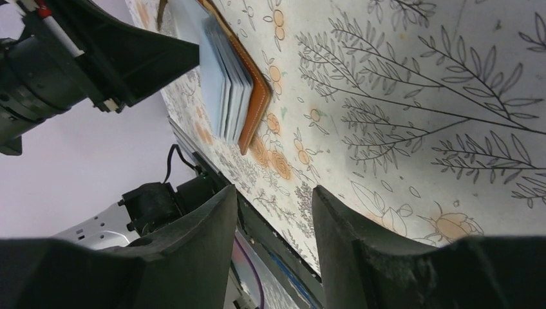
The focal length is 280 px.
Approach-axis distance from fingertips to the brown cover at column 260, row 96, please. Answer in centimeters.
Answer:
8.3cm
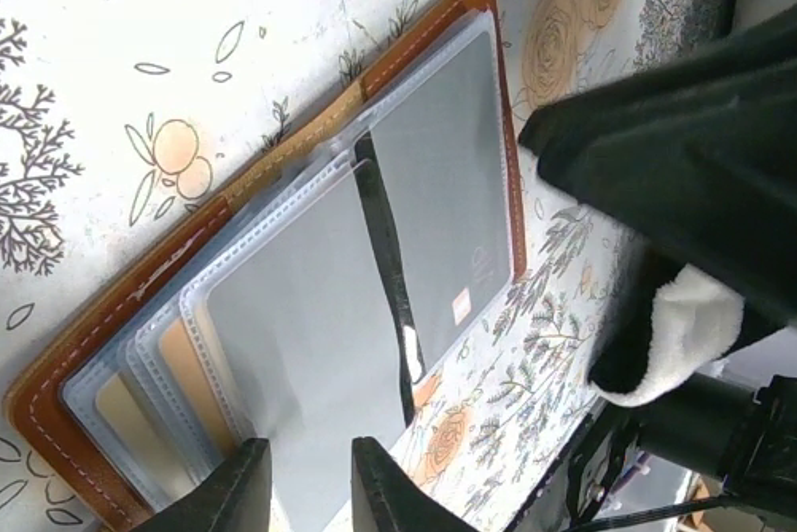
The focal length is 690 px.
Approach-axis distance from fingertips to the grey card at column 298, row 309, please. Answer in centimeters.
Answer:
2.4cm
